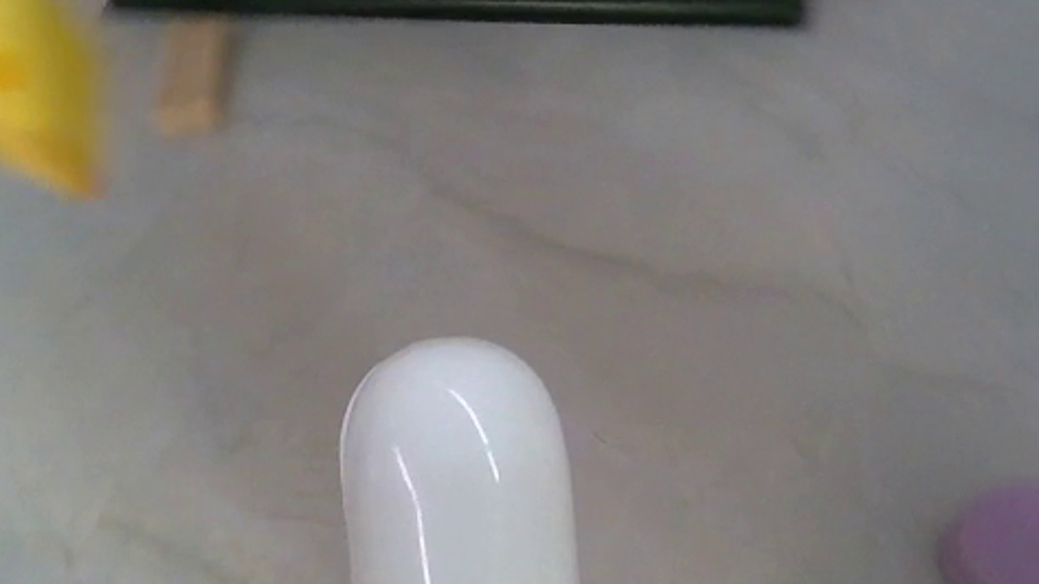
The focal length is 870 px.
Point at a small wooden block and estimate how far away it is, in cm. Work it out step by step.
Pixel: (200, 42)
Edge pixels: (163, 73), (229, 81)
Apparent span = sqrt((229 - 163)**2 + (81 - 73)**2) = 66 px
True span ~ 3.0 cm
Depth = focal length * true span / apparent span = 870 * 3.0 / 66 = 39.5 cm
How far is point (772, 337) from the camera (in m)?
0.32
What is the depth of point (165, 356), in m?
0.35
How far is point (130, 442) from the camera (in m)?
0.33
